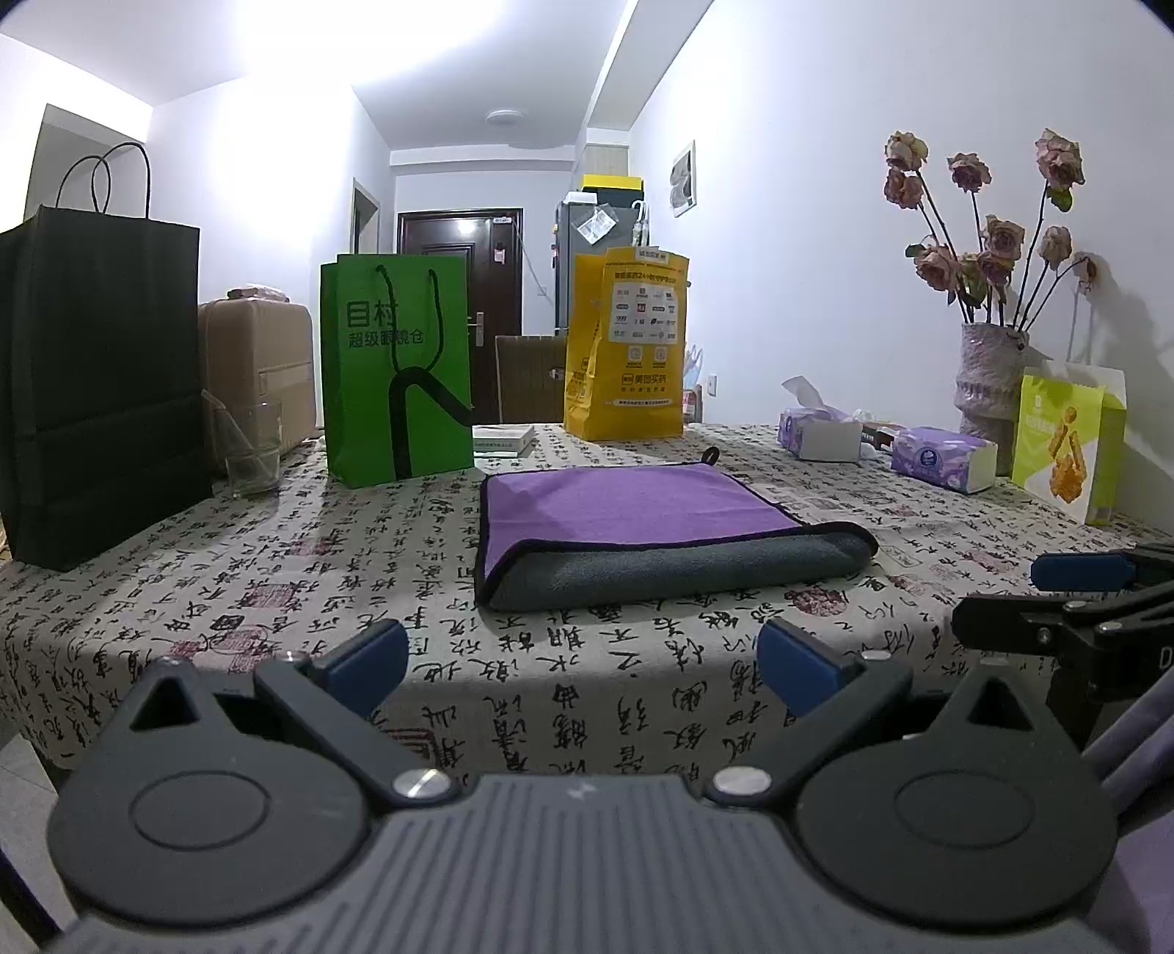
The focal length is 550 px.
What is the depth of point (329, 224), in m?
2.83
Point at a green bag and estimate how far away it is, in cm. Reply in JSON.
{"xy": [393, 312], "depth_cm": 57.8}
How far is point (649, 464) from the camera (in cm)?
68.6
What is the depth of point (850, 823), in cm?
4.7
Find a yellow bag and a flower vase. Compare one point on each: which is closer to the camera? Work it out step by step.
Yellow bag: at (625, 336), depth ~ 81.3 cm
Flower vase: at (992, 365), depth ~ 65.9 cm
Comparison: 65.9 < 81.3
Answer: flower vase
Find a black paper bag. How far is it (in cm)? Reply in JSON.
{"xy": [140, 455], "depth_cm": 41.9}
